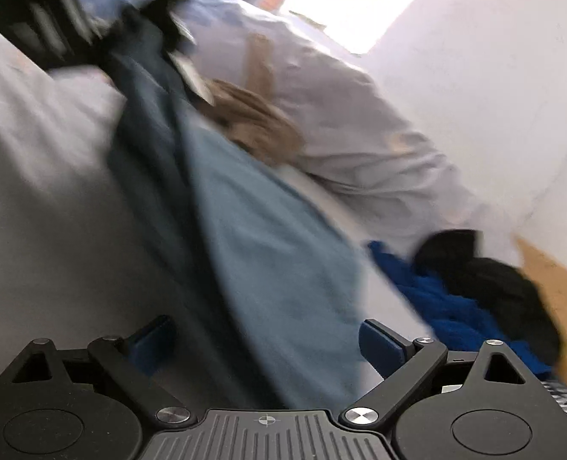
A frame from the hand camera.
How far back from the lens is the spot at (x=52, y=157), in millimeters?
218mm.
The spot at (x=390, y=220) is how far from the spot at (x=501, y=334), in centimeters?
~40.6cm
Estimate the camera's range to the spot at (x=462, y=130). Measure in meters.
About 1.257m from the camera.
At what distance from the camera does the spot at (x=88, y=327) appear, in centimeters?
Approximately 14.0cm.
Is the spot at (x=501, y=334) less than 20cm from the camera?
Nope
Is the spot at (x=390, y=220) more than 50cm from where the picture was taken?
Yep
